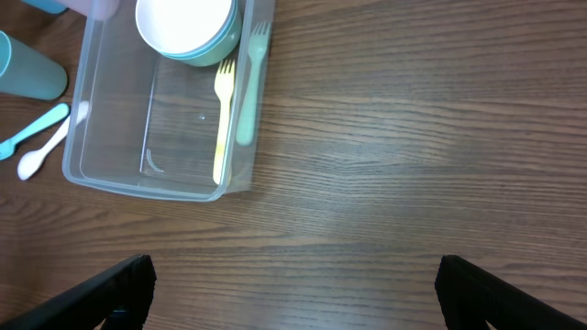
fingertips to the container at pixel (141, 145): 14.6 inches
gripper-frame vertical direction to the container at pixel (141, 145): down
